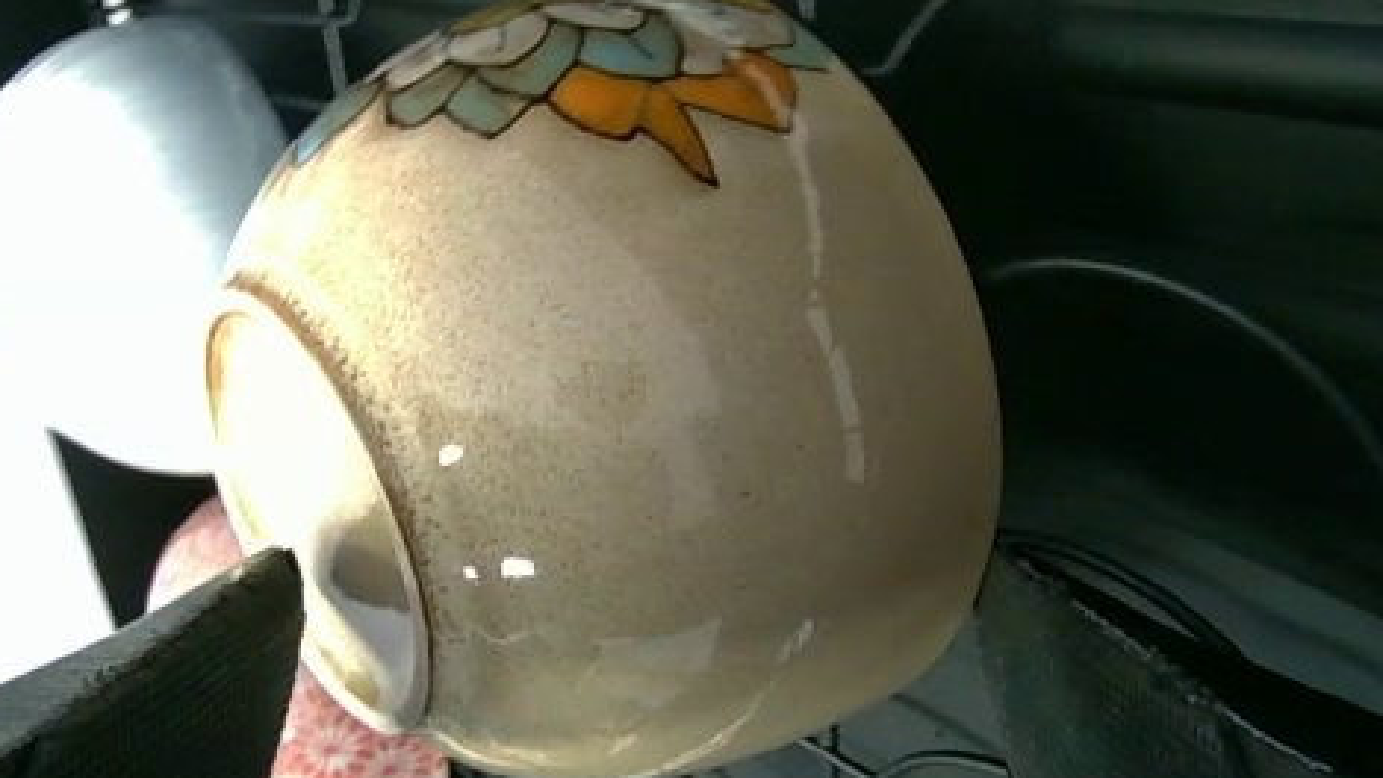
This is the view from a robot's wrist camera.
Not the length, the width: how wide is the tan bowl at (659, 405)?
About 94 mm
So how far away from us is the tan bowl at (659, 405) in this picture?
About 109 mm
